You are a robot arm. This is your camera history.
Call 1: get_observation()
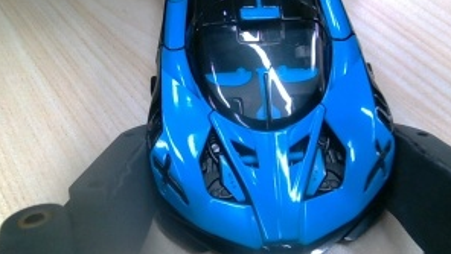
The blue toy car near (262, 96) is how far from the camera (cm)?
9.3 centimeters.
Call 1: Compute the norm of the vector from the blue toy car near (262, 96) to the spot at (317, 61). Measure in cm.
2.0 centimeters.
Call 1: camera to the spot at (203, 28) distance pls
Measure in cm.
9.7 centimeters.
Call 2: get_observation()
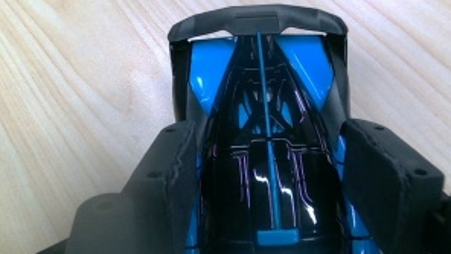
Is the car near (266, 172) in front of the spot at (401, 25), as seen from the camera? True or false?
True.
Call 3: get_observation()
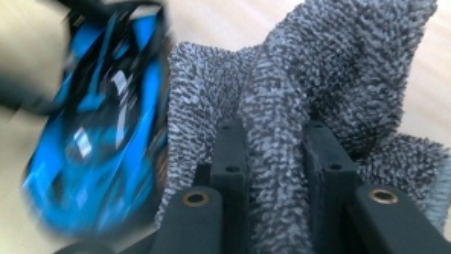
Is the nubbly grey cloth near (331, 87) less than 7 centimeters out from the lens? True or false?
False.
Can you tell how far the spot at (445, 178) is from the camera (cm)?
9.0 centimeters.
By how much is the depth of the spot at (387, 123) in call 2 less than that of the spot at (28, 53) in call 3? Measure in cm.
11.6 centimeters.
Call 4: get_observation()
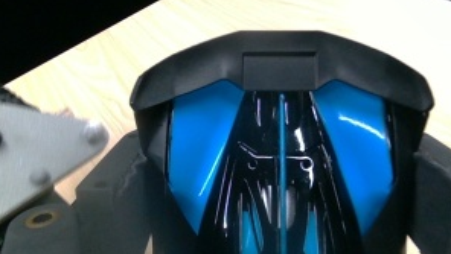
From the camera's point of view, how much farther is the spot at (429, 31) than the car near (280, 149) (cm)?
26.2 centimeters.
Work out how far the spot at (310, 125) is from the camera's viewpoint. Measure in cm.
7.3 centimeters.
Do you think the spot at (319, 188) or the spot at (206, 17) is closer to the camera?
The spot at (319, 188).
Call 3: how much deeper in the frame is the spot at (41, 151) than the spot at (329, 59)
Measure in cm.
7.9 centimeters.
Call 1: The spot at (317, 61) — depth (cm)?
9.6 centimeters.
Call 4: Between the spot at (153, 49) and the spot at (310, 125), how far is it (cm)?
39.4 centimeters.
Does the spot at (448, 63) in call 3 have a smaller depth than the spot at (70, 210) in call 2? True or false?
False.
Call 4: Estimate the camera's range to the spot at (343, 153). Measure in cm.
7.0 centimeters.
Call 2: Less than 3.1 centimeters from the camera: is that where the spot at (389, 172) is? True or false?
False.
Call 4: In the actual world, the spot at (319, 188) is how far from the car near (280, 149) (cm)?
1.2 centimeters.
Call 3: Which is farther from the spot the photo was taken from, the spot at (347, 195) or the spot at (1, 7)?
The spot at (1, 7).
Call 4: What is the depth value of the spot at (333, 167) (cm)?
7.1 centimeters.
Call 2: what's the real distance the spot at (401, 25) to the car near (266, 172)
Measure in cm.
13.0 centimeters.
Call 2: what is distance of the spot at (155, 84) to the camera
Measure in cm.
15.7 centimeters.
